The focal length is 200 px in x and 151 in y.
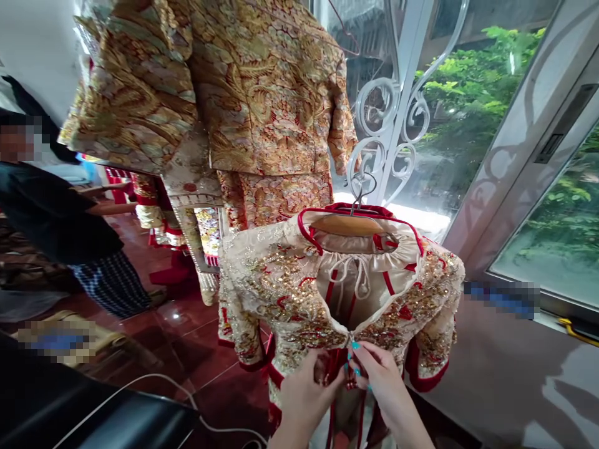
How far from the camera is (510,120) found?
0.351m

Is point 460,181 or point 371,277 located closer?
point 371,277

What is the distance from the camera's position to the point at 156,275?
2.199 m

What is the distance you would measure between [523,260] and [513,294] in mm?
138

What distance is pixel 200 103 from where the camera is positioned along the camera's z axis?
1.442 ft

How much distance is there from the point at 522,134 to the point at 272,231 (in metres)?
0.602

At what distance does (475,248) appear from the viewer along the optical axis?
514mm

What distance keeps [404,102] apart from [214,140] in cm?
39.6

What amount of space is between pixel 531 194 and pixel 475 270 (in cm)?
35.0

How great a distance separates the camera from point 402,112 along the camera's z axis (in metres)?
0.301

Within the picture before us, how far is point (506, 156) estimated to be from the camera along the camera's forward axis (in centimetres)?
38.1

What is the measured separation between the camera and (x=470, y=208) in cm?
48.5

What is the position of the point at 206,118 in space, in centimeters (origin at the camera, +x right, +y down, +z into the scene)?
(-18.5, -29.2, 46.6)

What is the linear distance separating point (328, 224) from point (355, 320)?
27.6 centimetres

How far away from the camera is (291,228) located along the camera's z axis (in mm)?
311

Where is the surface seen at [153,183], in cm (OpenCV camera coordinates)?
(-41.6, -16.0, 70.1)

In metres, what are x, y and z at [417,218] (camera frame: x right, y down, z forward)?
(0.773, -0.055, 1.190)

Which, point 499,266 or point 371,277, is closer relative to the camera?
point 371,277

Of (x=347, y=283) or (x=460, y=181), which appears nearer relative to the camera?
(x=347, y=283)

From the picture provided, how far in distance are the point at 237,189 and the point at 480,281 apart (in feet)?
2.755

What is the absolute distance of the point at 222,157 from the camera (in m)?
0.488
